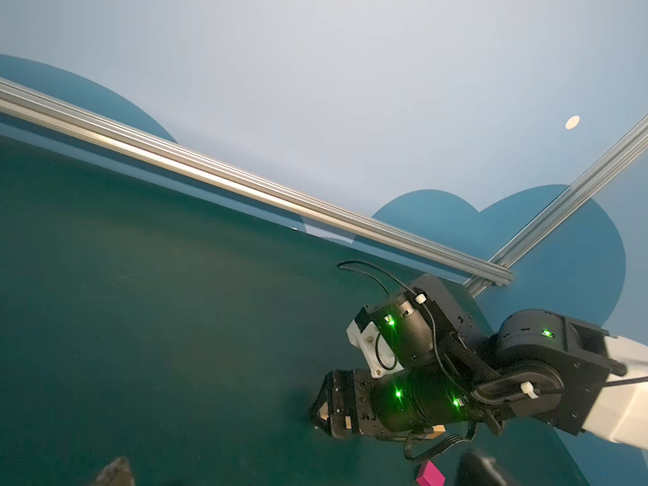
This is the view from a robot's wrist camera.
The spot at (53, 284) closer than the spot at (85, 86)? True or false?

True.

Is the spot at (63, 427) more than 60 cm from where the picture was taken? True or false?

False.

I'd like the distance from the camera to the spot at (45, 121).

About 41.8 cm.

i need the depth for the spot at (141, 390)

About 32.7 cm.

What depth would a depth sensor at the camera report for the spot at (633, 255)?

About 73.7 cm.

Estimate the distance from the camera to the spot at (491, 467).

About 8.3 cm.

